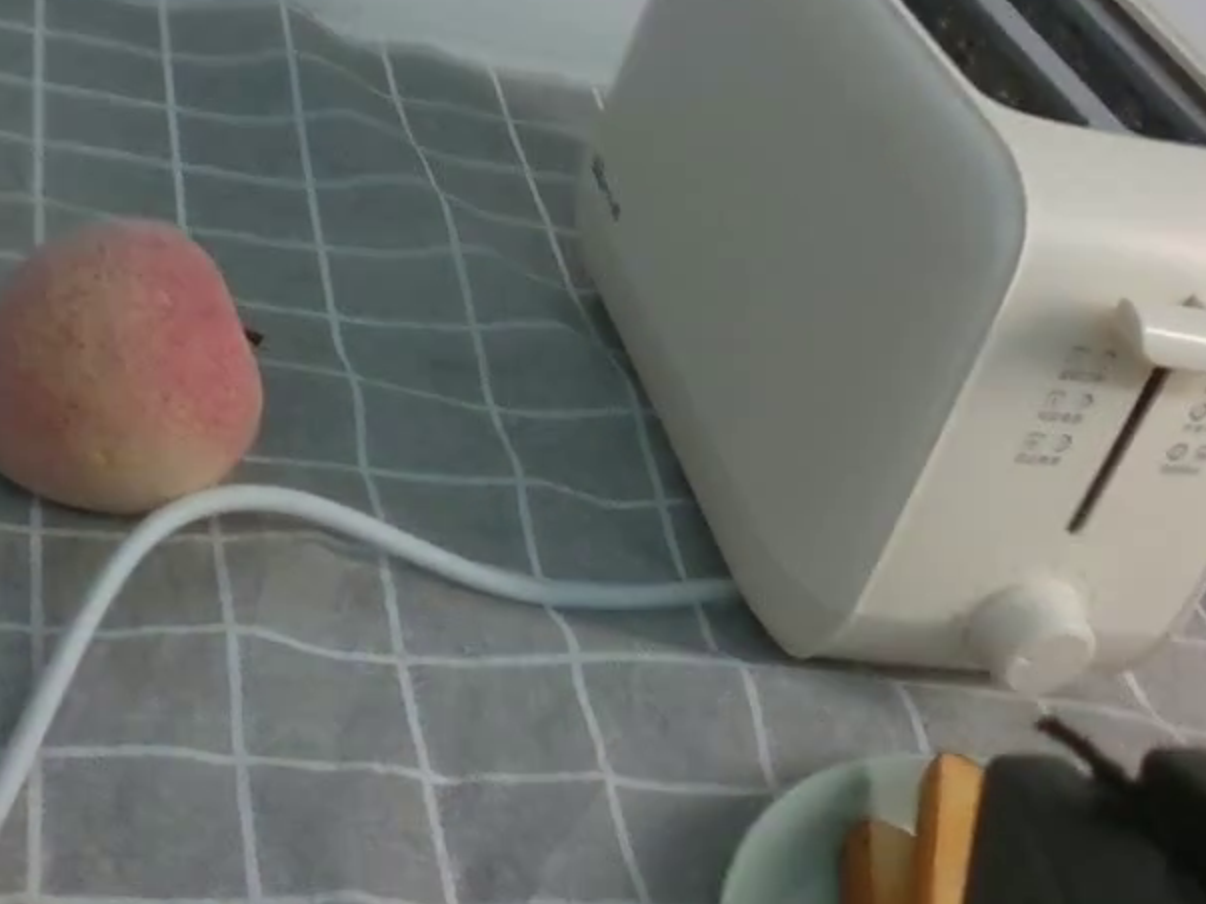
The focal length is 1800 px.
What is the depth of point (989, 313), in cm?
41.4
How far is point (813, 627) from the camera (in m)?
0.479
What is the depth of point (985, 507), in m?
0.452
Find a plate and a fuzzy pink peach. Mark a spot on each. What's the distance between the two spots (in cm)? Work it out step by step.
Plate: at (785, 875), depth: about 42.7 cm
Fuzzy pink peach: at (101, 385), depth: about 43.6 cm
Gap across the image: about 20.0 cm
Depth gap = 43.6 - 42.7 = 0.9 cm
Distance = sqrt(gap across the image^2 + depth gap^2) = sqrt(20.0^2 + 0.9^2) = 20.0 cm
